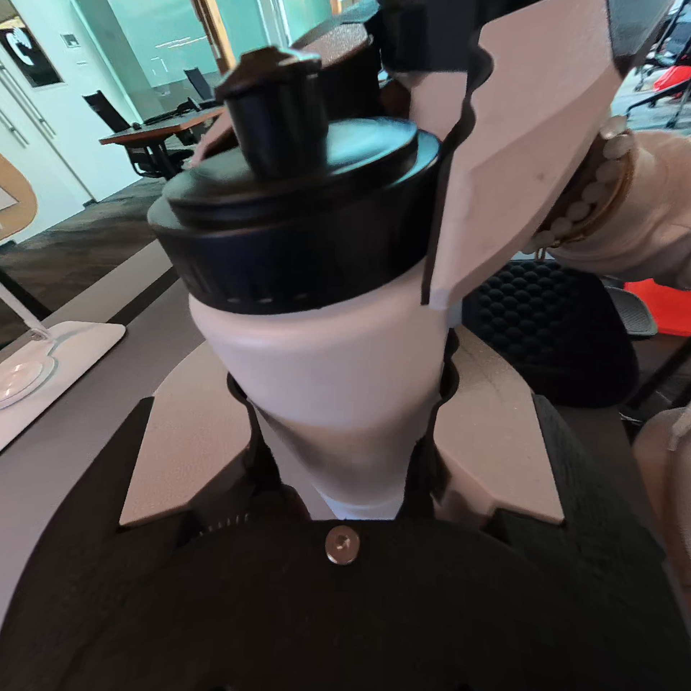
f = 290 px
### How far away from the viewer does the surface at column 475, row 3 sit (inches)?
3

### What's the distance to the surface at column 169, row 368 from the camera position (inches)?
13

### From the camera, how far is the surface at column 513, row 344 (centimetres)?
25

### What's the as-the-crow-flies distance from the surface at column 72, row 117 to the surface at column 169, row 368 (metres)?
5.54

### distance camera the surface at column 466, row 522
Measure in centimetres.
7

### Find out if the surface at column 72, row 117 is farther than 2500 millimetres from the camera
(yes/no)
yes

